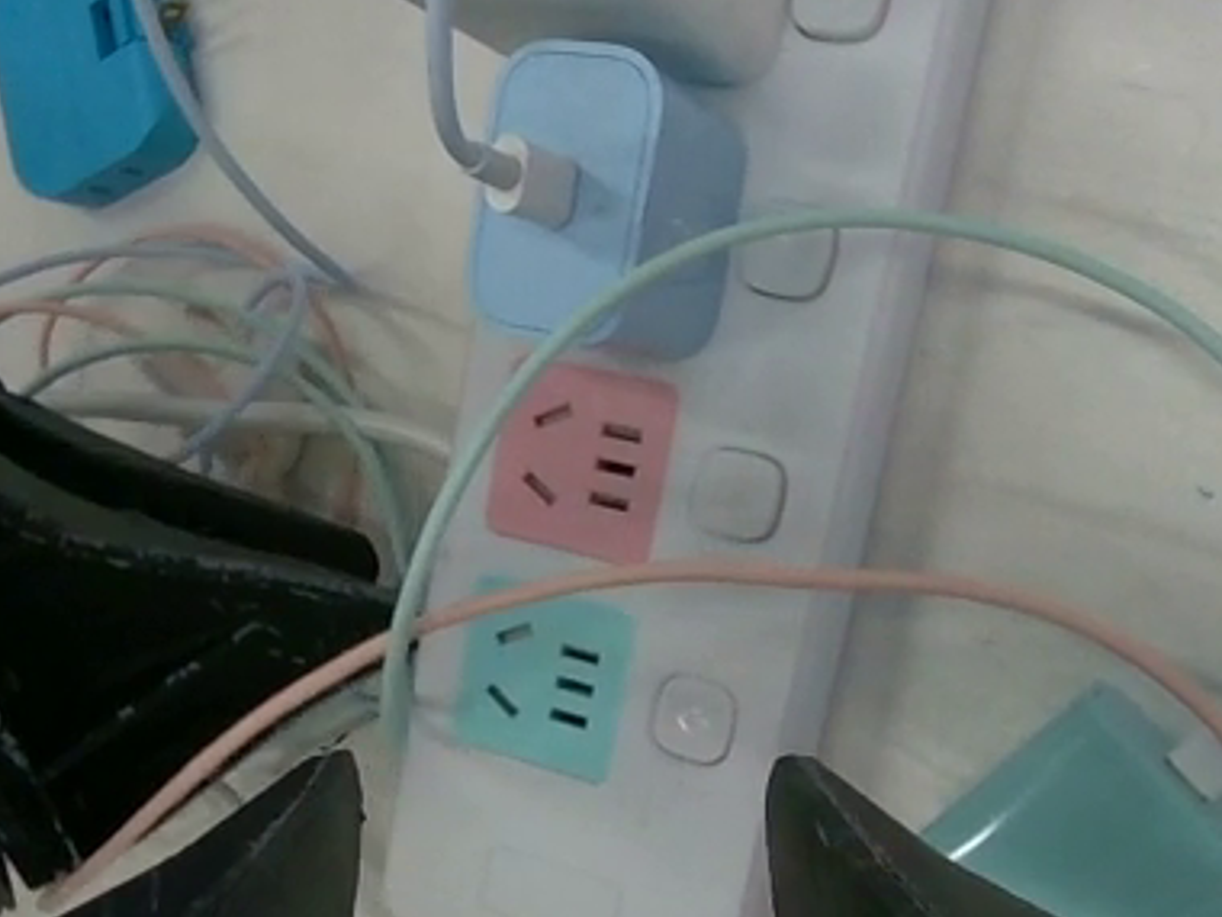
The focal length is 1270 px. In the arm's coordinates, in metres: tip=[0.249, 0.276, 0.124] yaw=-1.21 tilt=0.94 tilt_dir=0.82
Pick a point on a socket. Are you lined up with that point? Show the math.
Socket: pixel (580, 477)
Spot straight below the gripper: (825, 709)
Gap right in the picture ~ -0.044 m
Gap up in the picture ~ 0.042 m
Picture right, in the arm's axes = (cos(yaw), sin(yaw)) = (cos(-1.21), sin(-1.21)) = (0.353, -0.936)
Picture up, in the arm's axes = (-sin(yaw), cos(yaw)) = (0.936, 0.353)
Move = gap right * picture right + gap up * picture up = -0.044 * (0.353, -0.936) + 0.042 * (0.936, 0.353) = (0.024, 0.056) m
Goal = tip + move = (0.249, 0.276) + (0.024, 0.056) = (0.273, 0.332) m
Distance to move = sqrt(0.024**2 + 0.056**2) = 0.061 m
Lined up (within 0.02 m)? 0.061 >= 0.02, so no
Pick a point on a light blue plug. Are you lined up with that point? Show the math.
Light blue plug: pixel (664, 162)
Spot straight below the gripper: (825, 709)
Gap right in the picture ~ -0.010 m
Gap up in the picture ~ 0.086 m
Picture right, in the arm's axes = (cos(yaw), sin(yaw)) = (cos(-1.21), sin(-1.21)) = (0.353, -0.936)
Picture up, in the arm's axes = (-sin(yaw), cos(yaw)) = (0.936, 0.353)
Move = gap right * picture right + gap up * picture up = -0.010 * (0.353, -0.936) + 0.086 * (0.936, 0.353) = (0.077, 0.040) m
Goal = tip + move = (0.249, 0.276) + (0.077, 0.040) = (0.326, 0.316) m
Distance to move = sqrt(0.077**2 + 0.040**2) = 0.087 m
Lined up (within 0.02 m)? 0.087 >= 0.02, so no
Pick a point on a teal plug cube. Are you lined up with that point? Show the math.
Teal plug cube: pixel (1078, 825)
Spot straight below the gripper: (825, 709)
Gap right in the picture ~ 0.043 m
Gap up in the picture ~ -0.016 m
Picture right, in the arm's axes = (cos(yaw), sin(yaw)) = (cos(-1.21), sin(-1.21)) = (0.353, -0.936)
Picture up, in the arm's axes = (-sin(yaw), cos(yaw)) = (0.936, 0.353)
Move = gap right * picture right + gap up * picture up = 0.043 * (0.353, -0.936) + (-0.016) * (0.936, 0.353) = (0.000, -0.046) m
Goal = tip + move = (0.249, 0.276) + (0.000, -0.046) = (0.249, 0.230) m
Distance to move = sqrt(0.000**2 + (-0.046)**2) = 0.046 m
Lined up (within 0.02 m)? 0.046 >= 0.02, so no
